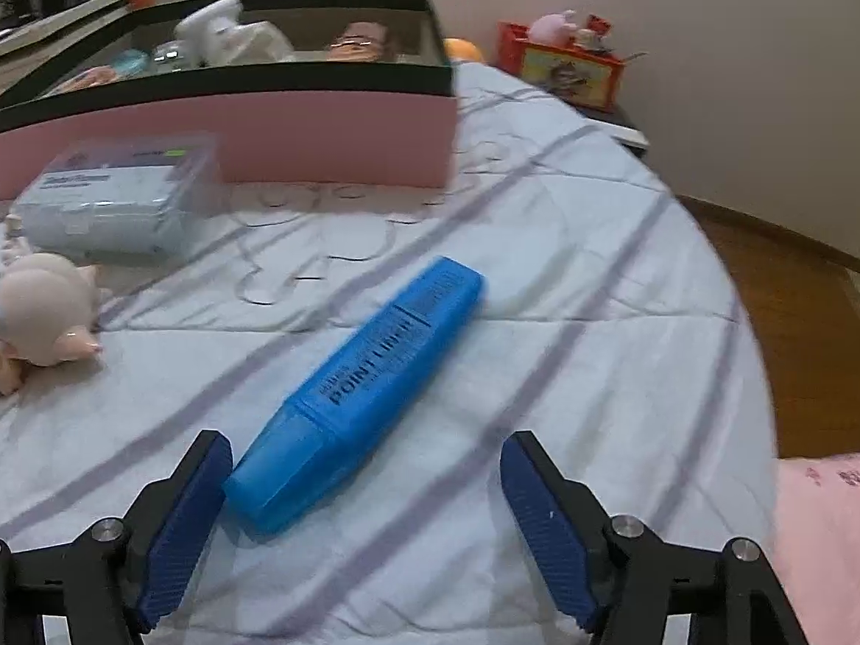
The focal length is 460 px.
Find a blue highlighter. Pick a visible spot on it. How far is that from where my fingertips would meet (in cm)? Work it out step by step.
Where the fingertips would meet: at (366, 447), depth ~ 12.9 cm
Blue highlighter: at (333, 420), depth ~ 10.7 cm
Forward = object depth - fingertip depth = 10.7 - 12.9 = -2.2 cm
Right of the fingertips ~ -0.8 cm
Down from the fingertips ~ -1.3 cm
Straight-line distance = sqrt(forward**2 + right**2 + down**2) = sqrt((-2.2)**2 + (-0.8)**2 + (-1.3)**2) = 2.7 cm
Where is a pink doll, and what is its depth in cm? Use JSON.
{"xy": [39, 314], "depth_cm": 12.0}
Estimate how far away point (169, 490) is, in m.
0.083
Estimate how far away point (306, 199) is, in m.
0.194
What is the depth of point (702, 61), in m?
0.995
